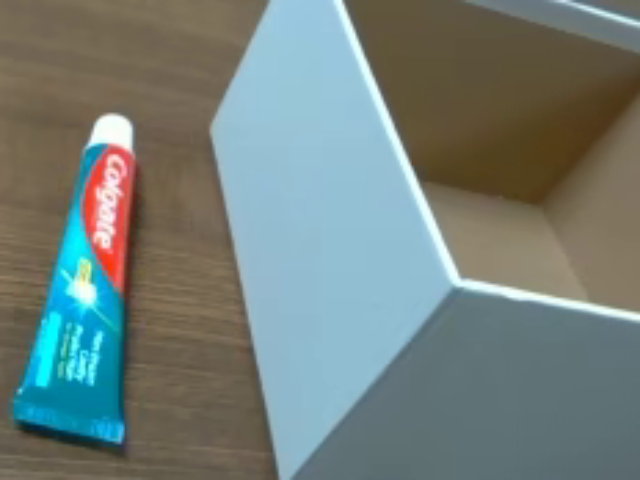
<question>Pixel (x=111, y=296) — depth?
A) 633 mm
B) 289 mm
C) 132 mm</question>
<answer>B</answer>
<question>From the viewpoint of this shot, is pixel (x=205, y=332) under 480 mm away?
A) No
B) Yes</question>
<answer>B</answer>
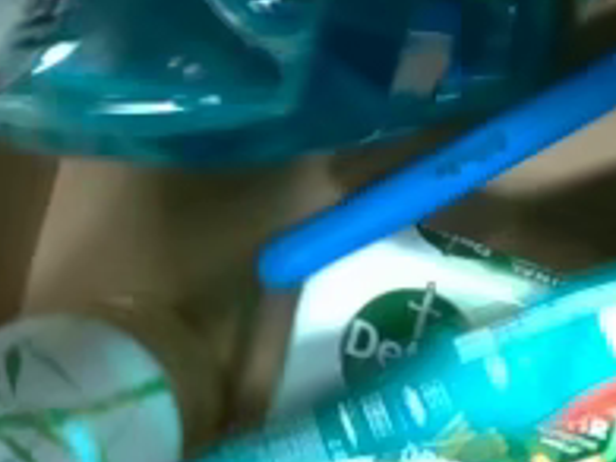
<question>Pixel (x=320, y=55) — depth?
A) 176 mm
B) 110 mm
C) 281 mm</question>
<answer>B</answer>
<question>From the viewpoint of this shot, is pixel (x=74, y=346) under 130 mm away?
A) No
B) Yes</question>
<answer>A</answer>
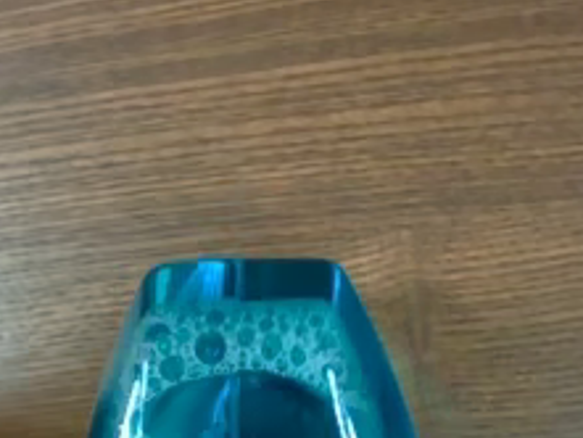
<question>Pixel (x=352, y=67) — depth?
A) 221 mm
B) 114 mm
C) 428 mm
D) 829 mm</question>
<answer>A</answer>
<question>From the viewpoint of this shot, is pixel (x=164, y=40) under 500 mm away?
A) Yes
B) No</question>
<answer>A</answer>
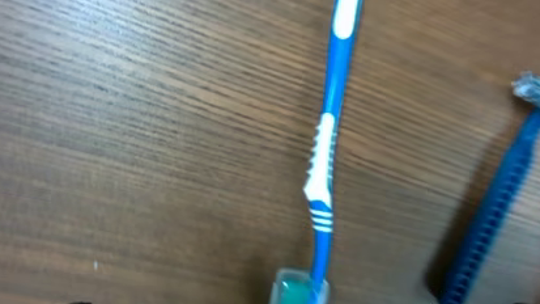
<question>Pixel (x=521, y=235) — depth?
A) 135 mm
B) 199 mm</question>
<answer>B</answer>
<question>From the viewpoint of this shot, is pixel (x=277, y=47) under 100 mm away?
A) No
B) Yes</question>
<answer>A</answer>
